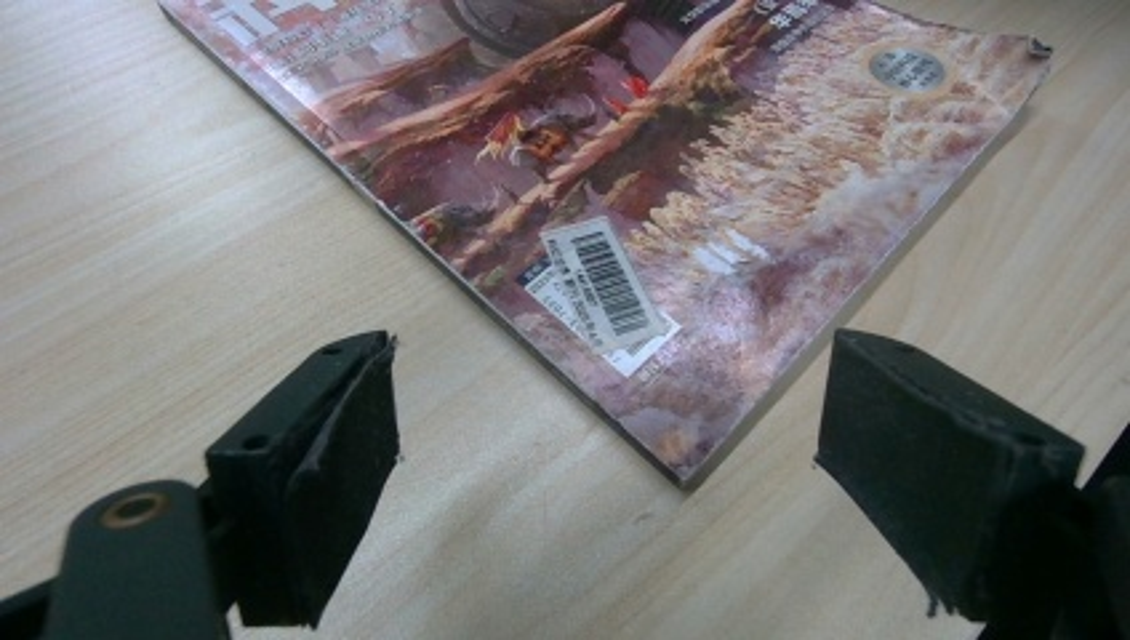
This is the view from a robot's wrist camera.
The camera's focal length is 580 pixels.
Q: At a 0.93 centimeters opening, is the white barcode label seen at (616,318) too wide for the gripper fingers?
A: Yes
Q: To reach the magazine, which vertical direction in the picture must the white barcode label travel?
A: up
